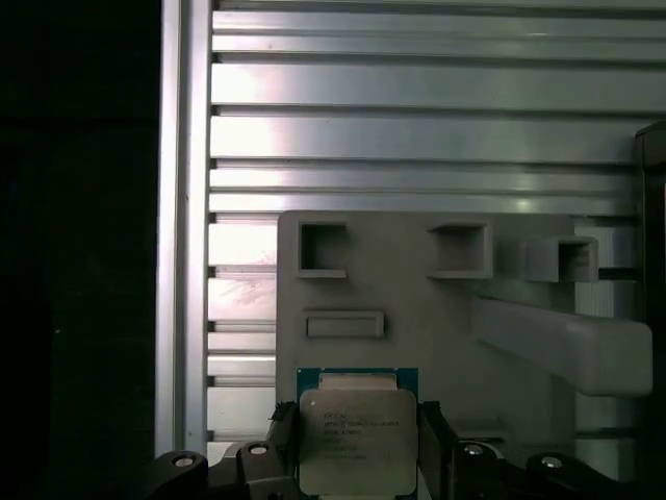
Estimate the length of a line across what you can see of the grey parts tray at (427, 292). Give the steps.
Real size ≈ 21.3 cm
Opposite edges: (277, 332), (649, 341)
Size in the image = sqrt((649 - 277)^2 + (341 - 332)^2) = 372 px
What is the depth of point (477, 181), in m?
0.31
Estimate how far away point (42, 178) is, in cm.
112.2
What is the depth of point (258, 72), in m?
0.31
